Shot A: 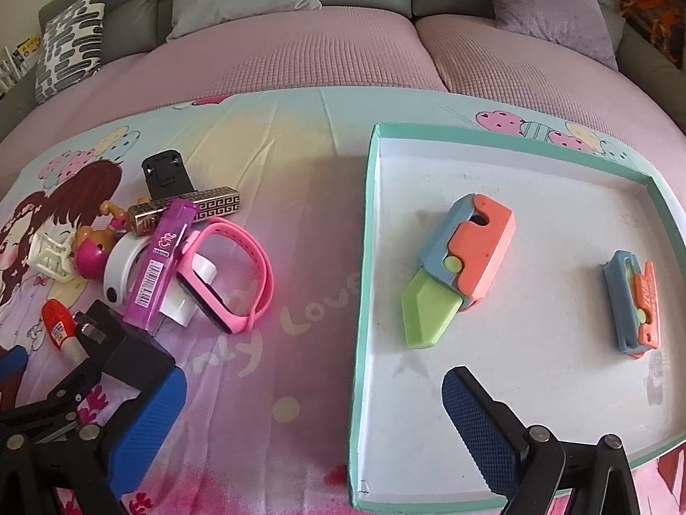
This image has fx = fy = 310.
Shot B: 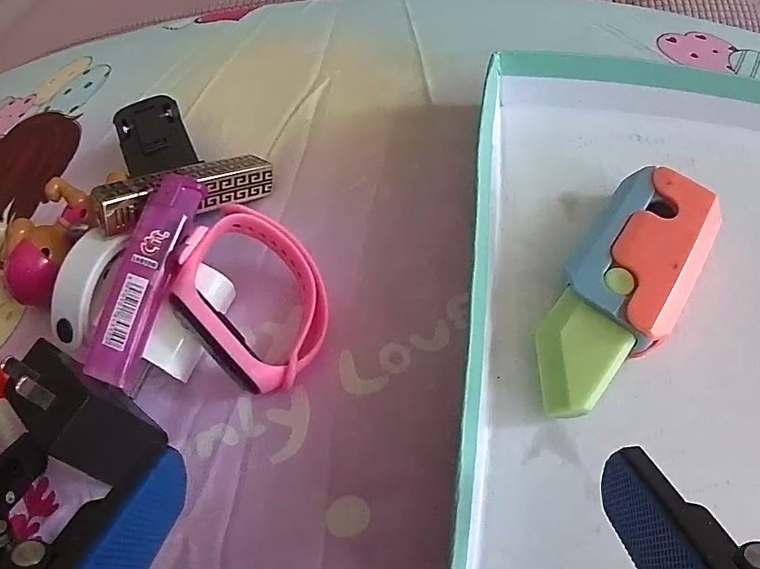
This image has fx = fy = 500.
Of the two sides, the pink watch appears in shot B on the left.
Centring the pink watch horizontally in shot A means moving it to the right.
